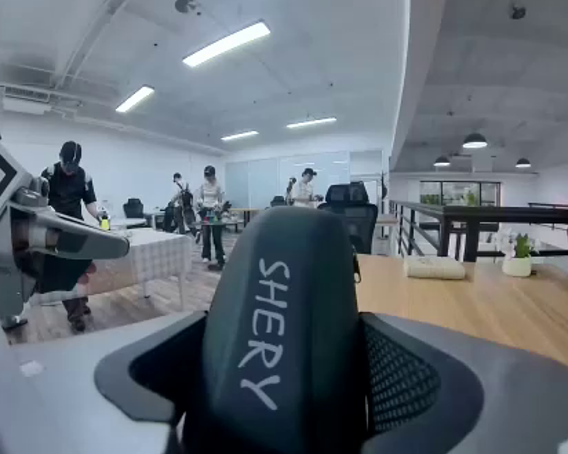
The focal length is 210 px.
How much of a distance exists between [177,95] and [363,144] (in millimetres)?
4988

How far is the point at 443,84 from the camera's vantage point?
9.706 feet

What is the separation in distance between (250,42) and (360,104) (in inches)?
130.45

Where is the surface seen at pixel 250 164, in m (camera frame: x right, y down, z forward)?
(-1.067, -1.946, 6.272)

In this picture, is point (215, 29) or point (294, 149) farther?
point (294, 149)

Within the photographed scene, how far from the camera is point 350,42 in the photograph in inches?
101.14

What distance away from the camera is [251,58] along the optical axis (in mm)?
3100

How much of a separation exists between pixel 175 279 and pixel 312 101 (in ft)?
16.426

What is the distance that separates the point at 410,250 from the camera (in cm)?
215.6

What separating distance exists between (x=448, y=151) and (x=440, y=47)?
4.315 meters

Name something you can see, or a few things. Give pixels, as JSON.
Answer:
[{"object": "case", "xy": [279, 347]}, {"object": "table", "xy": [509, 305]}]

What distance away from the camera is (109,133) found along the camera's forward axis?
150.37 inches

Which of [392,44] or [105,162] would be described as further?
[105,162]

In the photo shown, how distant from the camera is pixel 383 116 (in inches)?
192.20

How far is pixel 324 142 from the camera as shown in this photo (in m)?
5.538

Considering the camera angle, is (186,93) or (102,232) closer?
(102,232)

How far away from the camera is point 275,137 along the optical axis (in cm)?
594.7

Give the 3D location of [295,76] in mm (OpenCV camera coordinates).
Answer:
(244, -3140, 3706)
